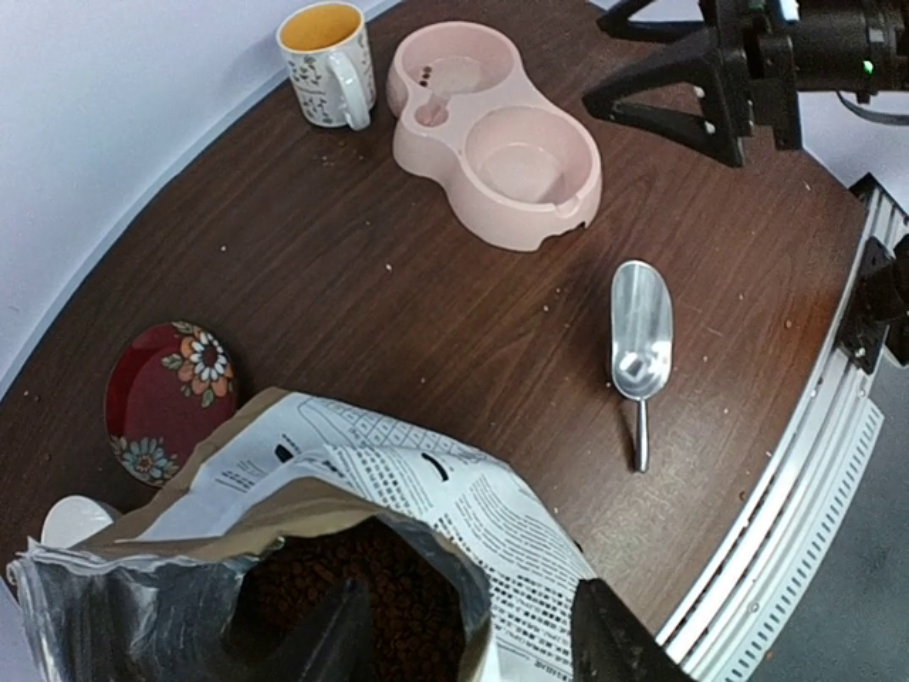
Report fingertip-to-red flowered saucer at column 172, row 391 range. Measure in inches.
Answer: about 16.4 inches
am i left of the small white bowl at column 77, row 517
Answer: no
How far past the fingertips, in the pointing direction, is the small white bowl at column 77, row 517? Measure in inches.
Answer: about 6.6 inches
